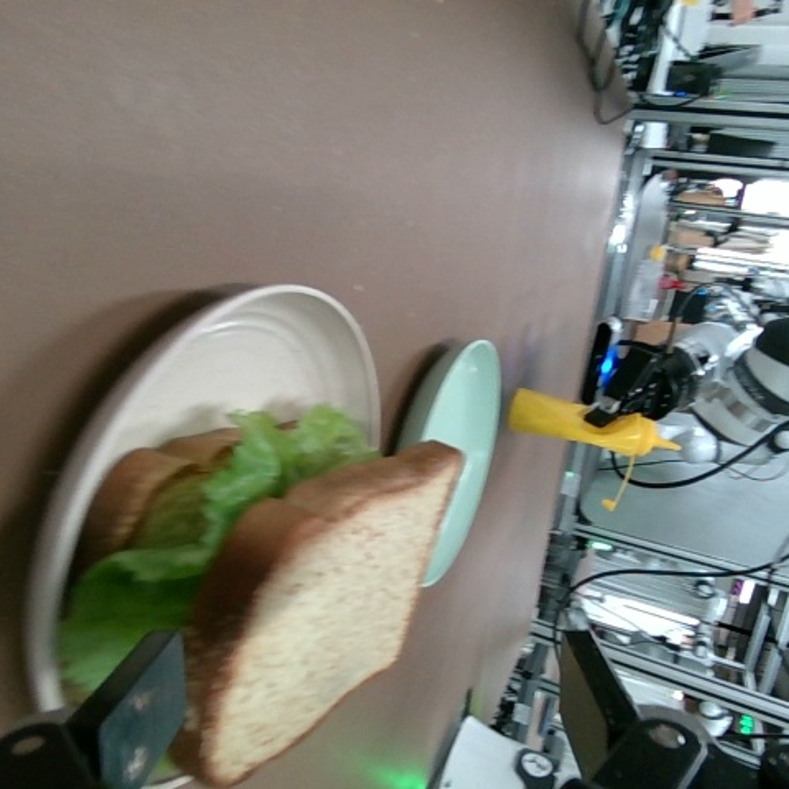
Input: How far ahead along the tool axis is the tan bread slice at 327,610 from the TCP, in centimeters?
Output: 5.5 centimeters
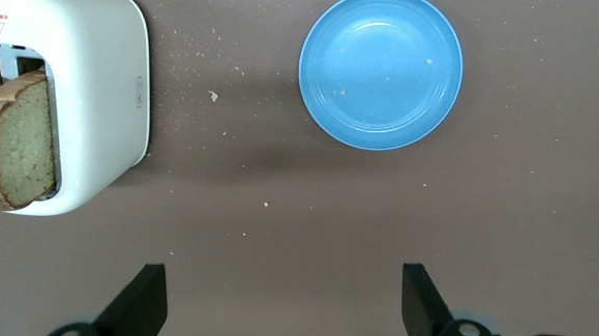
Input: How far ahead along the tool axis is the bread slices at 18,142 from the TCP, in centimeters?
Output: 16.8 centimeters
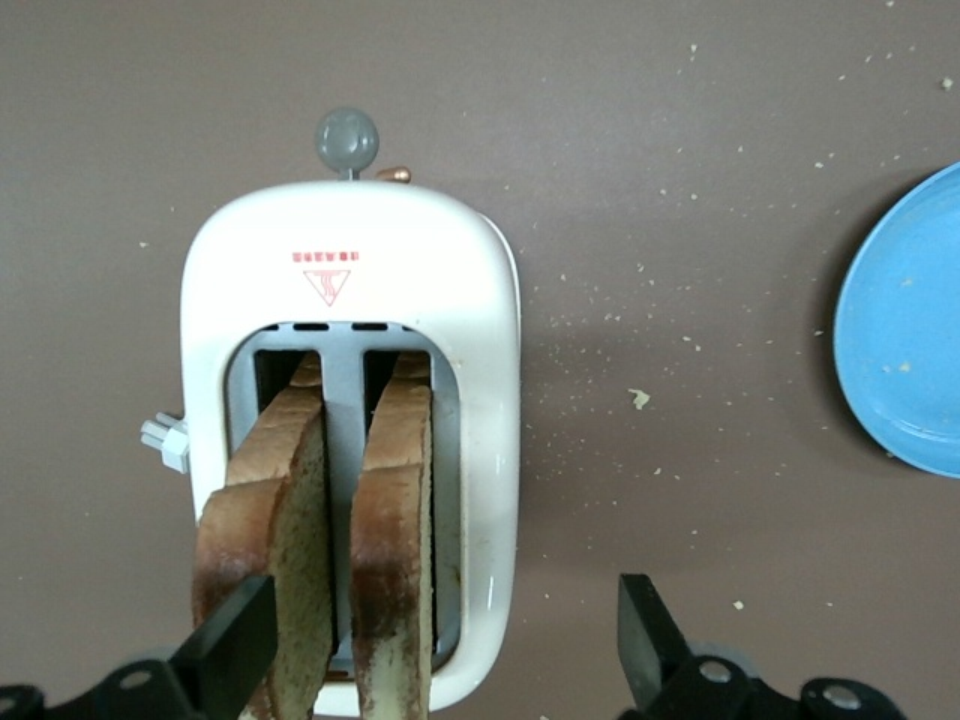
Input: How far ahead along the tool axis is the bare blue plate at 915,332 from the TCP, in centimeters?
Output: 20.0 centimeters
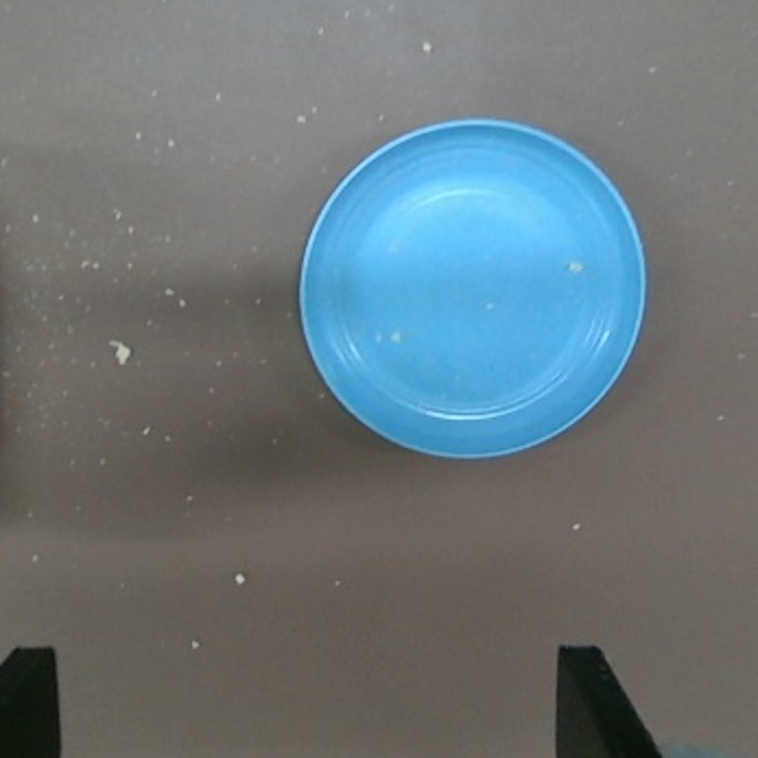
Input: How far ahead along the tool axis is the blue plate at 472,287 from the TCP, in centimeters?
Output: 34.7 centimeters
